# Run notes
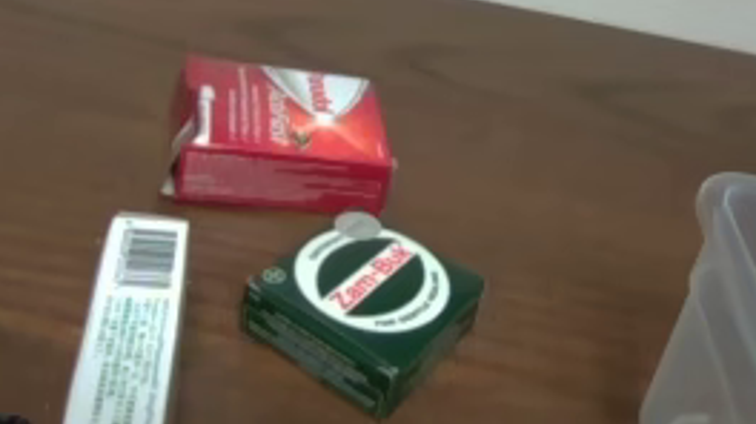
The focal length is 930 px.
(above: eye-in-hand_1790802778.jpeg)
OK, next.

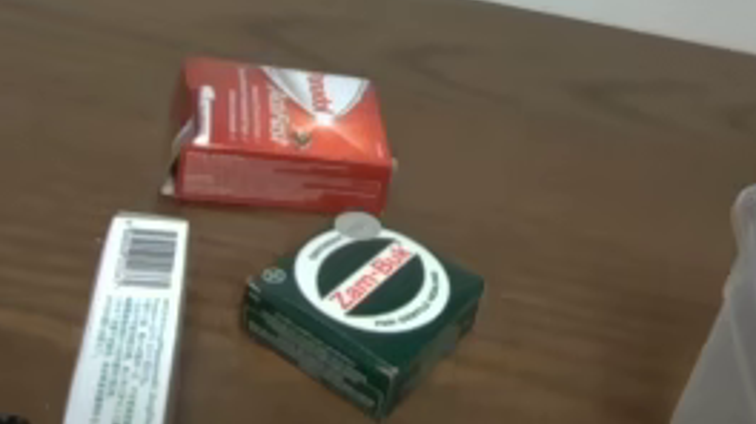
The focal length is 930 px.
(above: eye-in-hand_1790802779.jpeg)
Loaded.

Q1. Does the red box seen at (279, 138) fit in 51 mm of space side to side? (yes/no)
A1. no

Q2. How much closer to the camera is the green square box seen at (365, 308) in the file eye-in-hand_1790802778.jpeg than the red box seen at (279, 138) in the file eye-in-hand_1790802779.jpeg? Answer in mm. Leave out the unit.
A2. 62

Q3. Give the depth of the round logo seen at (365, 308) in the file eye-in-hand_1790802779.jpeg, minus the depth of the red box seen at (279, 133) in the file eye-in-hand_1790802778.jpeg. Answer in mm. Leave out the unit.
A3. -66

